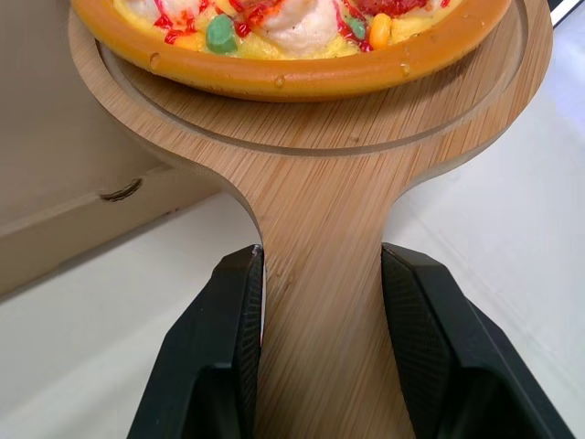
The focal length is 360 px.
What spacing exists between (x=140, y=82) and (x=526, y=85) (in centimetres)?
13.0

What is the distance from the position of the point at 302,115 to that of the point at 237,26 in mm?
33

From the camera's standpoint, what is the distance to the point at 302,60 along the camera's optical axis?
0.323 feet

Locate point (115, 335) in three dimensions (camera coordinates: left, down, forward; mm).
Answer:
(77, 50, 156)

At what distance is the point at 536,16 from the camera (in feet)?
0.448

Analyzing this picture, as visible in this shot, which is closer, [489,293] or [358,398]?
[358,398]

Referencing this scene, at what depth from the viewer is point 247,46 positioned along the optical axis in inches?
4.23

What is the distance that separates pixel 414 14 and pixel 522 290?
262 millimetres

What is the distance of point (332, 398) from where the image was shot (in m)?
0.077

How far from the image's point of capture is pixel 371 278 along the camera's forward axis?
0.289ft

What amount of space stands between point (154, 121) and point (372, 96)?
70mm

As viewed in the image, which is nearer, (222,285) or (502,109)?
(222,285)

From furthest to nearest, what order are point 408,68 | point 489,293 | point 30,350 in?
point 489,293 → point 30,350 → point 408,68

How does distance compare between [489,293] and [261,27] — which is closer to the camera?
[261,27]

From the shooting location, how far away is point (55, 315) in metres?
0.150

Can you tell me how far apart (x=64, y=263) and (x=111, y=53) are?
0.094 m

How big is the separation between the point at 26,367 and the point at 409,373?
14.4 cm

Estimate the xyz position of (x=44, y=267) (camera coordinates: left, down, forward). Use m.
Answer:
(0.102, 0.019, 0.147)

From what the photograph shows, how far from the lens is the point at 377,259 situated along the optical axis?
0.090 meters

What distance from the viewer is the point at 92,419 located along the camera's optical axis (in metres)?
0.138

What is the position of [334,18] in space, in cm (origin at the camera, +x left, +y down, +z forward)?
(-1.3, -6.0, 10.6)

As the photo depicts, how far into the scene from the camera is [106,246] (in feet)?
0.564

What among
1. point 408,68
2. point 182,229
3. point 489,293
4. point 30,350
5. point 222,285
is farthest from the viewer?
point 489,293
